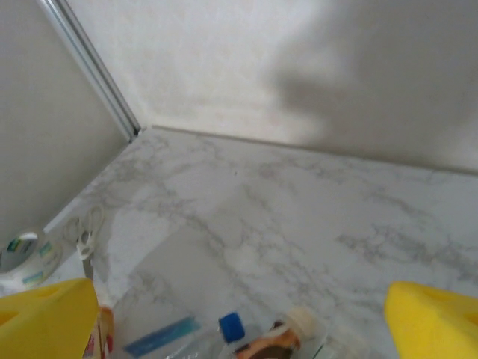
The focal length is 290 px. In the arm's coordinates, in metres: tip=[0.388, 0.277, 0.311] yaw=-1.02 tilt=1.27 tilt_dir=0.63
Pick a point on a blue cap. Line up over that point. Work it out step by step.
Blue cap: at (231, 327)
Spot straight below the gripper: below the picture
Gap right in the picture ≈ -0.074 m
Gap up in the picture ≈ 0.089 m
Picture right, in the arm's axes = (cos(yaw), sin(yaw)) = (cos(-1.02), sin(-1.02)) = (0.523, -0.852)
Picture up, in the arm's axes = (-sin(yaw), cos(yaw)) = (0.852, 0.523)
Move = gap right * picture right + gap up * picture up = -0.074 * (0.523, -0.852) + 0.089 * (0.852, 0.523) = (0.037, 0.110) m
New position = tip + move = (0.388, 0.277) + (0.037, 0.110) = (0.425, 0.387) m
Length of the move = sqrt(0.037^2 + 0.110^2) = 0.116 m
Lined up before moving (within 0.02 m)? 0.116 >= 0.02, so no
